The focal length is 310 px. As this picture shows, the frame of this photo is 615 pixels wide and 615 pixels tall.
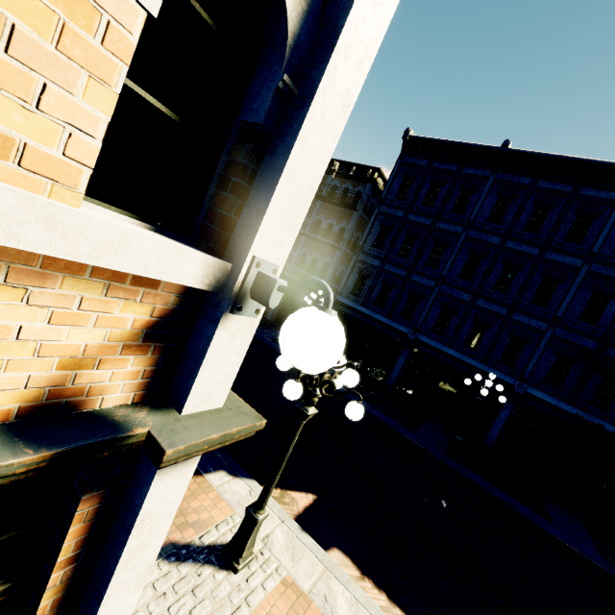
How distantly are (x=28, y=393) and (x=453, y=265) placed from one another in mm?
17024

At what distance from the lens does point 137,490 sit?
173 cm

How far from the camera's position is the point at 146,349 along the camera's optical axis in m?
1.49

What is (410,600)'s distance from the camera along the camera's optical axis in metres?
5.41

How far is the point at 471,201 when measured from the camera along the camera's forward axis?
15.6 m

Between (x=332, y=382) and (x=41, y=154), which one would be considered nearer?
(x=41, y=154)

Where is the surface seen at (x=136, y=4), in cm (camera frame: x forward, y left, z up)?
(95, 53, 94)

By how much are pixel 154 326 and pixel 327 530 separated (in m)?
6.43

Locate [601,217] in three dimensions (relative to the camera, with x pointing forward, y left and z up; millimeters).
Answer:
(13023, -12433, 3805)

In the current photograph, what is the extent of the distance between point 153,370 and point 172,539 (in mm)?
4426

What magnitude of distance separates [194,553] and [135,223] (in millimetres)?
5072

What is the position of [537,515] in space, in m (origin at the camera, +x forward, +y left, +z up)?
(10.50, -7.86, -7.10)

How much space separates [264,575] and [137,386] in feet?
15.4

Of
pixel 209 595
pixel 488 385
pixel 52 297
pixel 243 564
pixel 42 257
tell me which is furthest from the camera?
pixel 488 385

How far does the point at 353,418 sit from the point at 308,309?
295cm

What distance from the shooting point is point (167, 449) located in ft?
4.49

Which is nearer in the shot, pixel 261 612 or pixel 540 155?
pixel 261 612

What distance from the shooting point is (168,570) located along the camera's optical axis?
13.4ft

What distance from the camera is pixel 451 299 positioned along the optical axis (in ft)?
50.6

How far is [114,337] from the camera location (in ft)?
4.39

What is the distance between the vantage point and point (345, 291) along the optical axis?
18.5m

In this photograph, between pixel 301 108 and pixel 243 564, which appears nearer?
pixel 301 108

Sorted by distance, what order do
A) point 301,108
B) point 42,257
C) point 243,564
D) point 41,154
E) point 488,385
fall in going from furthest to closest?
1. point 488,385
2. point 243,564
3. point 301,108
4. point 42,257
5. point 41,154
